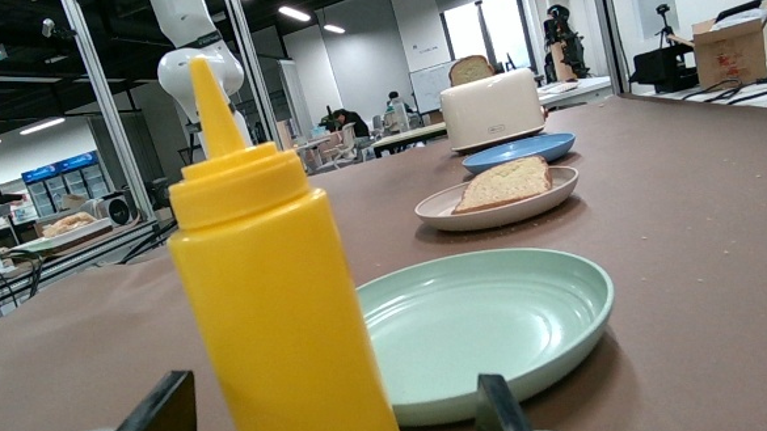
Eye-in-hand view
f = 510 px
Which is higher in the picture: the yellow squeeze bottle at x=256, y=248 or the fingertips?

The yellow squeeze bottle at x=256, y=248

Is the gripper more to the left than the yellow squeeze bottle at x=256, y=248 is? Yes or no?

No

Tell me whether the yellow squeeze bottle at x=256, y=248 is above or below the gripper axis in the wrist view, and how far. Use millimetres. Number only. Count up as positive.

52

